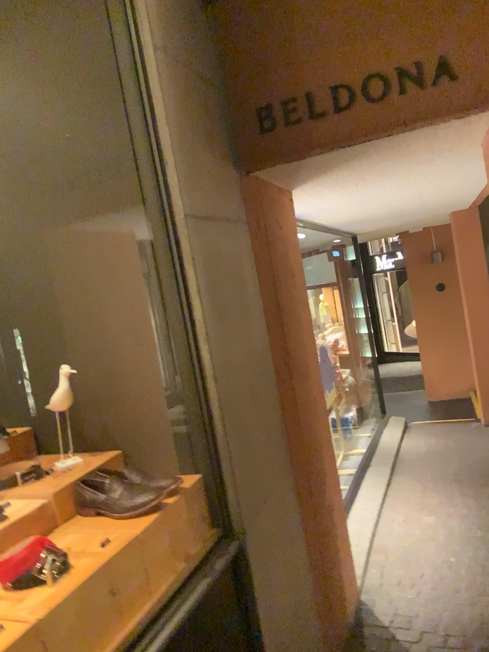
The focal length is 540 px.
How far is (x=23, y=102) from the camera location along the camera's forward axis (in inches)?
70.4

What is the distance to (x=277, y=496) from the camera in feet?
6.76

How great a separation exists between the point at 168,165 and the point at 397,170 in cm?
143

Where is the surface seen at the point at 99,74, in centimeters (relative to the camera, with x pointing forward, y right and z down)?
(167, -44, -75)

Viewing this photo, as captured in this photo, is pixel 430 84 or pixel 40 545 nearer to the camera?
pixel 40 545

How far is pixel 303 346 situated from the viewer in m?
2.47

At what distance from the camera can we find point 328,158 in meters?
2.12

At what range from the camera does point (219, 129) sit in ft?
6.61

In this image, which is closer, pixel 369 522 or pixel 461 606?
pixel 461 606

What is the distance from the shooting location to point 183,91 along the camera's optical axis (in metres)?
1.76

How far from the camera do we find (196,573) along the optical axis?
1.52 m

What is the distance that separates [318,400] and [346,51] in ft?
4.78

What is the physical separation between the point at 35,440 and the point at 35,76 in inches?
47.8

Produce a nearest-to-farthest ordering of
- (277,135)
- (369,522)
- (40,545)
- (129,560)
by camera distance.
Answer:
(40,545) → (129,560) → (277,135) → (369,522)

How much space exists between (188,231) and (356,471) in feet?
12.2

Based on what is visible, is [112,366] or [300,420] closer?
[112,366]

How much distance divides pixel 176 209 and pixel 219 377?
54 cm

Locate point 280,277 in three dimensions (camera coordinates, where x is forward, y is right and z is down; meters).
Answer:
(2.42, 0.16, -0.18)

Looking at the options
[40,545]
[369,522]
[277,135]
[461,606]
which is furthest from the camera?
[369,522]

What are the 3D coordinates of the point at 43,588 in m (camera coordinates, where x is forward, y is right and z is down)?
(1.14, -0.42, 0.57)

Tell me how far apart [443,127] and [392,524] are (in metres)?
2.74

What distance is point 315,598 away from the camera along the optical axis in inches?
88.8

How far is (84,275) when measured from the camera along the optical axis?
1778 millimetres
